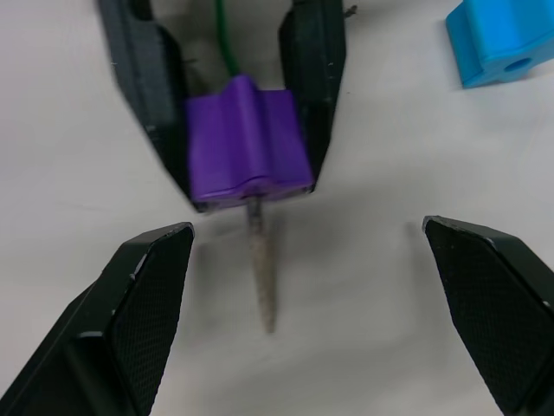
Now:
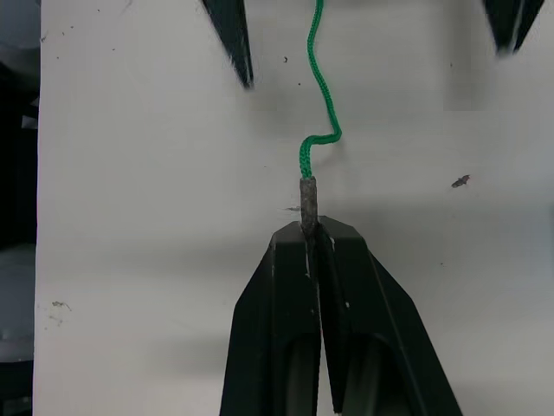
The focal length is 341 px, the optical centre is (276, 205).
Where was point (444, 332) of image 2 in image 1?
[367, 161]
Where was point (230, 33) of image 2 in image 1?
moved
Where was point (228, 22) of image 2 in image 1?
moved
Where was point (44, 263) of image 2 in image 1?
out of view
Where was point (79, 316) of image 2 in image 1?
out of view
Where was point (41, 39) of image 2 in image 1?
out of view
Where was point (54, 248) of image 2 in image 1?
out of view
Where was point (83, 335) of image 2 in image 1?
out of view
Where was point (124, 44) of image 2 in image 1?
out of view
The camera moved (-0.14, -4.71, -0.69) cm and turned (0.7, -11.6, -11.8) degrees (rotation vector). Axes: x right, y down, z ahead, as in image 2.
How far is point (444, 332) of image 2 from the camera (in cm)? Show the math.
Same point in image 1: (367, 161)
Lens distortion: small
Corrected for the turn = (367, 161) rotated by (-0.7, 11.6, 11.8) degrees = (453, 190)
Shift in y = 190 − 332 = -142 px
Pixels from centre = 190 − 205 = -15 px
Depth = (focal length × move down − pixels from centre × move ahead) / shift = (341 × (-4.71) − (-15) × (-0.69)) / (-142) = (-1606.11 − 10.35) / (-142) = -1616.46 / (-142) = 11.4 cm
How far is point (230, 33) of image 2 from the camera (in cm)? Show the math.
Same point in image 1: it moved, so can't triangulate
Depth by eye ≈ 9.2 cm
